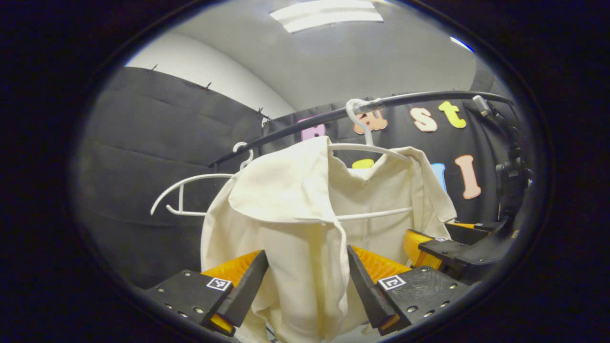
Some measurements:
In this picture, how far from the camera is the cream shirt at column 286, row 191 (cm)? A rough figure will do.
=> 12 cm
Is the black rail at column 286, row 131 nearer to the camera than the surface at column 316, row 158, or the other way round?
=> the surface at column 316, row 158
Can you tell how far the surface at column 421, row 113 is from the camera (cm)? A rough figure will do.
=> 71 cm
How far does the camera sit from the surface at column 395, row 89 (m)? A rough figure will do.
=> 1.86 m
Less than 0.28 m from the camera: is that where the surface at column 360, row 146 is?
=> yes
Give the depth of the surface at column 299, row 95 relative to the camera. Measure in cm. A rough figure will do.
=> 261 cm
